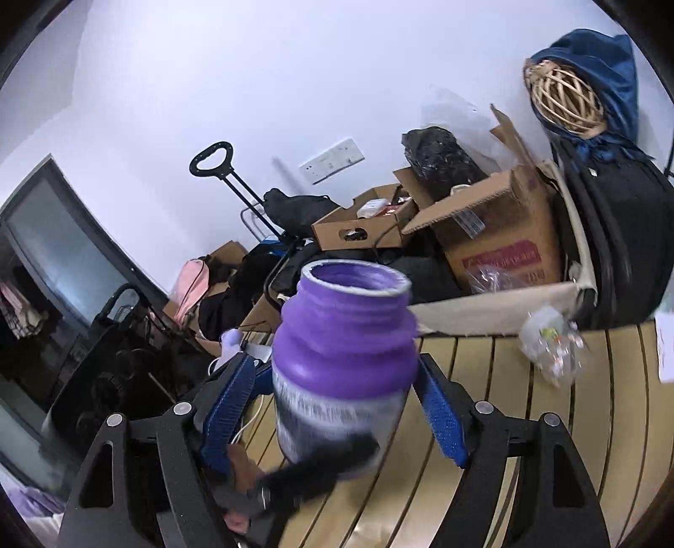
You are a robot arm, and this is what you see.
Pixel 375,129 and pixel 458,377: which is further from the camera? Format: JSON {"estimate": "pixel 375,129"}
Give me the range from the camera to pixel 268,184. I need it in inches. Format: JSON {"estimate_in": 40.1}
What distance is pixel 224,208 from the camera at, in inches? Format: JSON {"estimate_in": 49.0}
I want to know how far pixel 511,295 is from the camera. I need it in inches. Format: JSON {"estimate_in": 12.1}
